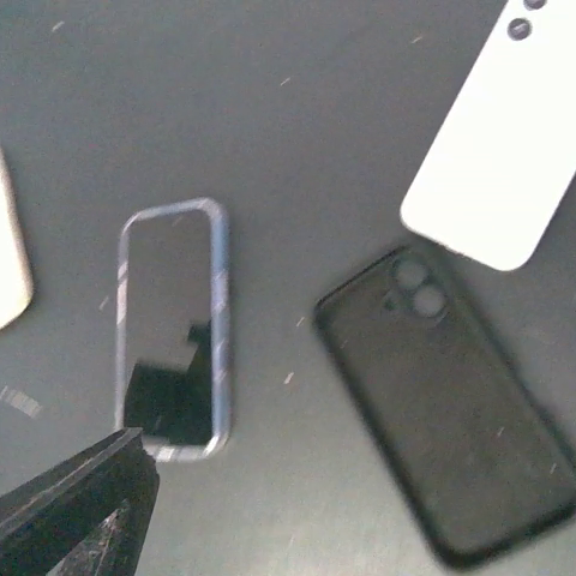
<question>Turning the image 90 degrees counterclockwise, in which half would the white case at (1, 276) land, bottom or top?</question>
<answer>bottom</answer>
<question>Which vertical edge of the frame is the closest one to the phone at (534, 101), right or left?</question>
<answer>right</answer>
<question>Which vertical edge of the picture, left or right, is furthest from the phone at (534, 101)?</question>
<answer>left</answer>
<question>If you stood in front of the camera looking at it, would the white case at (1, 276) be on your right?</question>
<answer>yes</answer>
